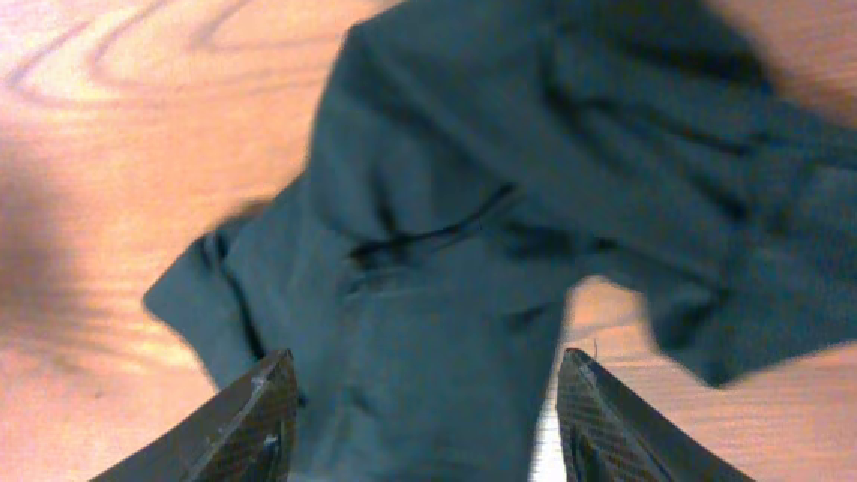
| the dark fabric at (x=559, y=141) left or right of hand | Right |
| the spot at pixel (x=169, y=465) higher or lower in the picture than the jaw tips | Lower |
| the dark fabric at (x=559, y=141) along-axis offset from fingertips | 19 centimeters |
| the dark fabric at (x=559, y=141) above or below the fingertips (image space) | Above |
